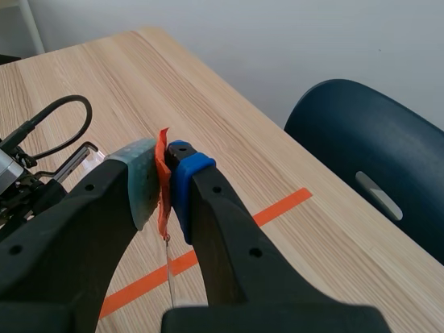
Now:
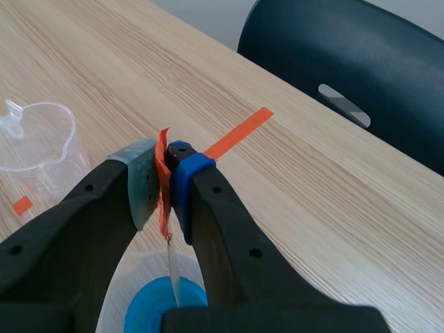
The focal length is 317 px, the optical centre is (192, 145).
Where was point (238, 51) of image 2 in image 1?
[285, 130]
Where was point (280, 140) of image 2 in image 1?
[316, 221]
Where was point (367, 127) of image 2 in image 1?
[399, 221]
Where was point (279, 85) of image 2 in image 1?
[320, 169]
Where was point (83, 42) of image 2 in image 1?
[154, 100]
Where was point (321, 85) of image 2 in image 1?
[358, 172]
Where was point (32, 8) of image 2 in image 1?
[114, 63]
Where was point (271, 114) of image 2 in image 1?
[311, 195]
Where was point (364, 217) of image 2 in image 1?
[386, 309]
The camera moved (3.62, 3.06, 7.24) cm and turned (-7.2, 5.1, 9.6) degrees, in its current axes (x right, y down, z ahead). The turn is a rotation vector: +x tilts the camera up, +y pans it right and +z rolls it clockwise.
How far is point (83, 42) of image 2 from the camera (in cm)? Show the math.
Same point in image 1: (154, 100)
Lens distortion: small
With the camera's turn undone = (154, 100) rotated by (7.2, -5.1, -9.6) degrees = (113, 67)
Shift in x = 113 - 83 = 30 px
Pixels from centre = 113 - 192 = -79 px
Depth = (focal length · move right - pixels from centre · move ahead) / shift = (317 · 3.62 - (-79) · 7.24) / 30 = (1147.54 - (-571.96)) / 30 = 1719.5 / 30 = 57.3 cm
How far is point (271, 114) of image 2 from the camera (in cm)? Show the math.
Same point in image 1: (311, 195)
Lens distortion: small
With the camera's turn undone = (311, 195) rotated by (7.2, -5.1, -9.6) degrees = (282, 137)
Shift in y = 137 - 114 = 23 px
Pixels from centre = 137 - 145 = -8 px
Depth = (focal length · move down - pixels from centre · move ahead) / shift = (317 · 3.06 - (-8) · 7.24) / 23 = (970.02 - (-57.92)) / 23 = 1027.94 / 23 = 44.7 cm
